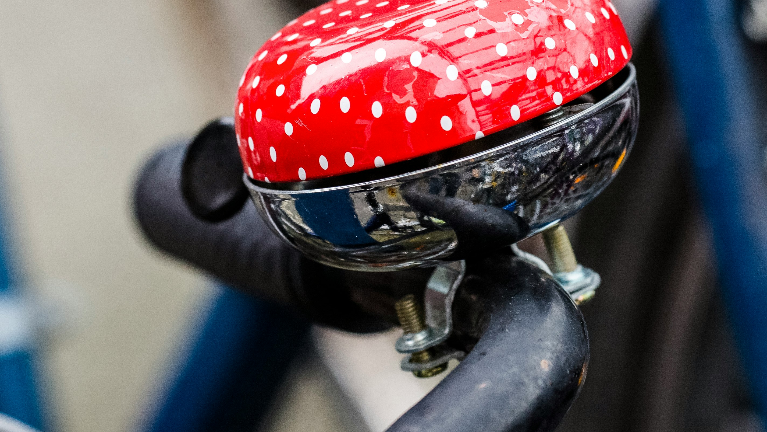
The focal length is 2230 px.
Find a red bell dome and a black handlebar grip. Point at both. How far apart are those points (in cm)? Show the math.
Red bell dome: at (425, 66), depth ≈ 42.4 cm
Black handlebar grip: at (250, 252), depth ≈ 49.0 cm
Gap across the image ≈ 5.6 cm
Depth gap = 49.0 - 42.4 = 6.6 cm
Distance = √(gap across the image² + depth gap²) = √(5.6² + 6.6²) = 8.7 cm
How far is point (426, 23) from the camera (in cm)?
42.8
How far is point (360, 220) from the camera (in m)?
0.43
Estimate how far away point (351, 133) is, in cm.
42.8
